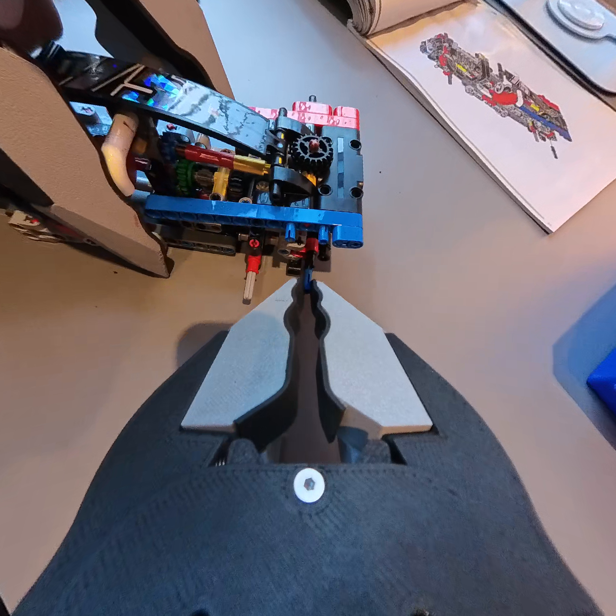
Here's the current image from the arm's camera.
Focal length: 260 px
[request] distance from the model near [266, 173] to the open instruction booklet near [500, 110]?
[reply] 0.264 m
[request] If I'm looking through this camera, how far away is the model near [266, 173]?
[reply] 0.127 m
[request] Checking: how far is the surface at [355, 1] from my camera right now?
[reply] 0.233 m
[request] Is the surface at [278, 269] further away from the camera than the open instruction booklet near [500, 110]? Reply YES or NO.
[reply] NO
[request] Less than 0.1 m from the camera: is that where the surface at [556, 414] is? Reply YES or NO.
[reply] NO
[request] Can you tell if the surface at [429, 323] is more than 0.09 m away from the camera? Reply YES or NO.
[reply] YES
